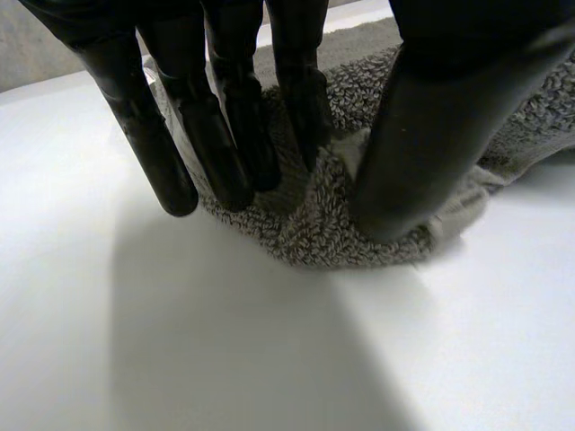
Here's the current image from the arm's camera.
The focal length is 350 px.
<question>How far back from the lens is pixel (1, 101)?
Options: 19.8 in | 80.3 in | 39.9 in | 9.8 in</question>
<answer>19.8 in</answer>
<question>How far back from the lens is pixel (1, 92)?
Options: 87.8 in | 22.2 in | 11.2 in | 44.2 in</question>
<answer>22.2 in</answer>
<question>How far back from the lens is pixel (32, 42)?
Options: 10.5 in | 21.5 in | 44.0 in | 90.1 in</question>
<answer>21.5 in</answer>
